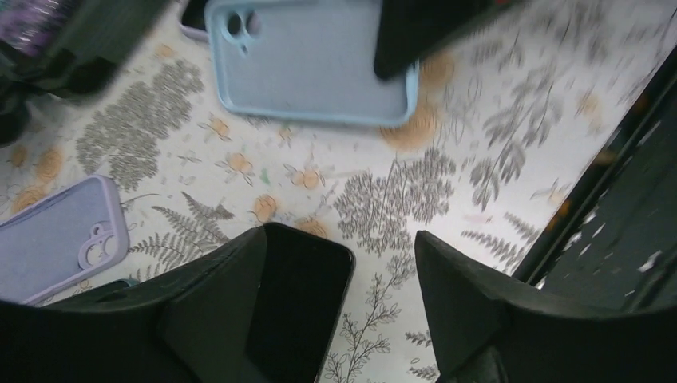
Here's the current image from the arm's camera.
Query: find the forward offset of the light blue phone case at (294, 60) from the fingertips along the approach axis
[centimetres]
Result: The along-axis distance from the fingertips to the light blue phone case at (294, 60) works out to 13 centimetres.
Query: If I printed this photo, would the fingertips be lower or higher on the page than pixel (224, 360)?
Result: The fingertips are higher in the photo.
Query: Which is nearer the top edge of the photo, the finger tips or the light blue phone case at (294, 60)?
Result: The light blue phone case at (294, 60) is nearer the top of the photo than the finger tips.
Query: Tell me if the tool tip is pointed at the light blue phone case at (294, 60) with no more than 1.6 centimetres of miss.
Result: no
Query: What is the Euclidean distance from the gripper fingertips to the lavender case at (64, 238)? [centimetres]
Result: The straight-line distance between the gripper tips and the lavender case at (64, 238) is 25 centimetres.
